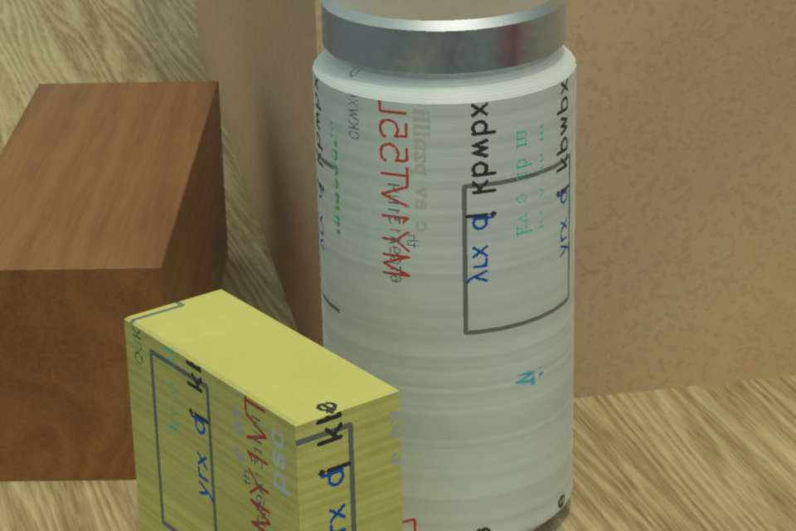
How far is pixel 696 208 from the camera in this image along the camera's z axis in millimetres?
668

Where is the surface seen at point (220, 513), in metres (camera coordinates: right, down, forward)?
(-0.042, 0.059, 0.520)

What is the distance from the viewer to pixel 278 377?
19.74 inches

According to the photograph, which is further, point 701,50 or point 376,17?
point 701,50

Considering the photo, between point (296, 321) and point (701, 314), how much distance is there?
0.462ft

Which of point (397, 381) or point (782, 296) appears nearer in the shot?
point (397, 381)

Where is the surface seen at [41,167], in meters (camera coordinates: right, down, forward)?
(-0.113, -0.031, 0.693)

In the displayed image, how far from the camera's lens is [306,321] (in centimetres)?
71.1

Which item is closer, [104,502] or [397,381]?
[397,381]

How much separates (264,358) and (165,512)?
58 mm

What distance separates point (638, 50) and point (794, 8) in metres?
0.049

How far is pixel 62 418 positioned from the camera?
63.3 cm

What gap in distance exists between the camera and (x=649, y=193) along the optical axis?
0.663m

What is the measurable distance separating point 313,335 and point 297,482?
8.38 inches

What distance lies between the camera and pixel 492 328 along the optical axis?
0.568 m

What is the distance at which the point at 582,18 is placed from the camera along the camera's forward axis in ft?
2.093

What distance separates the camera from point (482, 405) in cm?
57.5
